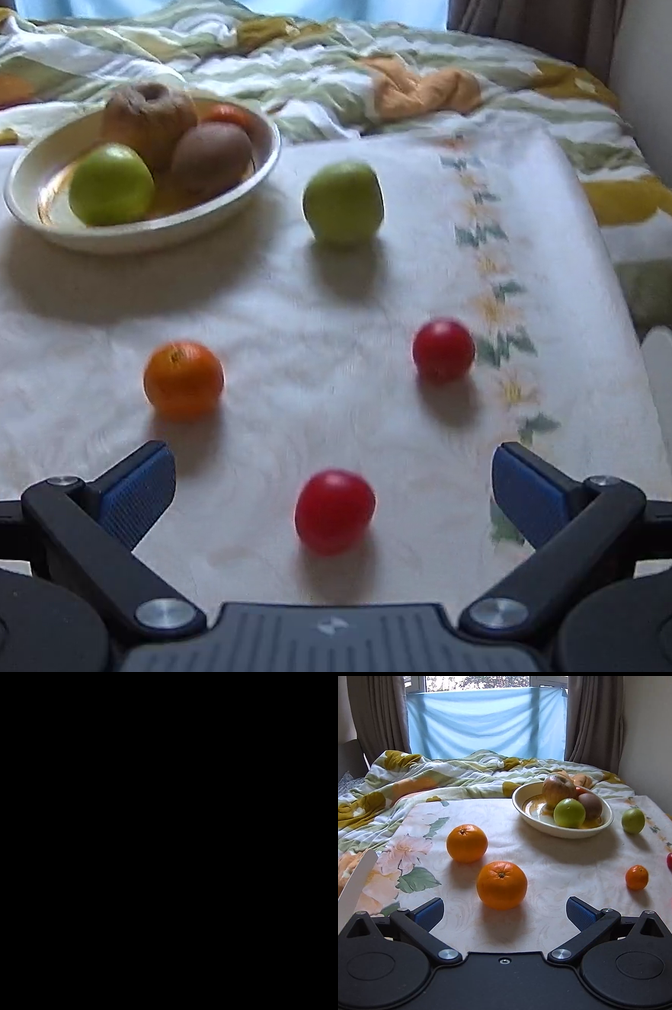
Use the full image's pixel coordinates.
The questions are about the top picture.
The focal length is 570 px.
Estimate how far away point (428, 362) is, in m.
0.261
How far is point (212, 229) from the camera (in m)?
0.348
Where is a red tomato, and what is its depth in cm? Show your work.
Pixel: (334, 511)
Opposite edges: (297, 500), (368, 528)
Size in pixels = sqrt((368 - 297)^2 + (528 - 500)^2) = 76 px
True size: about 2.8 cm
Depth = focal length * true size / size in pixels = 570 * 2.8 / 76 = 21.0 cm
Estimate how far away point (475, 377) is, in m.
0.272
